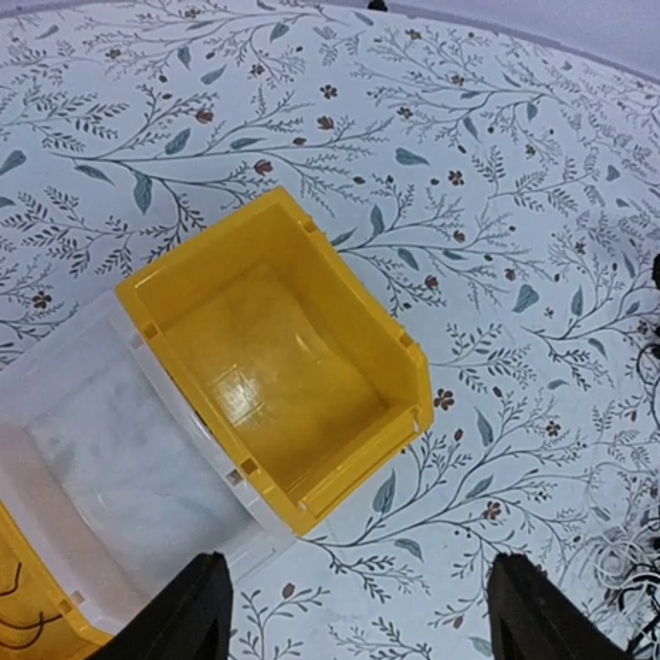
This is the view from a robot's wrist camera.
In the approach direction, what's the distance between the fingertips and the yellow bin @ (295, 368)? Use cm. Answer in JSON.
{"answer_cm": 23.0}

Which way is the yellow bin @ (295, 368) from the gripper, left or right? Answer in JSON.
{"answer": "left"}

